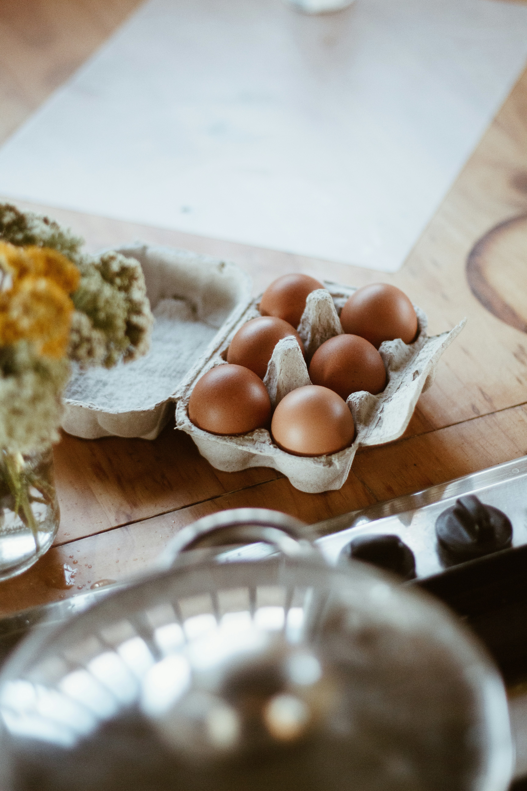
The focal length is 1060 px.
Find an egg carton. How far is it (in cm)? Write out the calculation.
Location: (294, 376)
Opposite edges: (192, 435), (465, 321)
Size in the image = √((465 − 192)² + (435 − 321)²) = 296 px
Actual size ≈ 16.3 cm
Depth = focal length × actual size ÷ size in the image = 1060 × 16.3 ÷ 296 = 58.4 cm
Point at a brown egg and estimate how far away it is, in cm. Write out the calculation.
Location: (312, 422)
Opposite edges: (272, 421), (353, 424)
Size in the image = √((353 − 272)² + (424 − 421)²) = 81 px
Actual size ≈ 4.3 cm
Depth = focal length × actual size ÷ size in the image = 1060 × 4.3 ÷ 81 = 56.3 cm
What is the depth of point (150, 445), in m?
0.625
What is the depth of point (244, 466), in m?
0.604
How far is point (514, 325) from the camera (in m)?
0.712
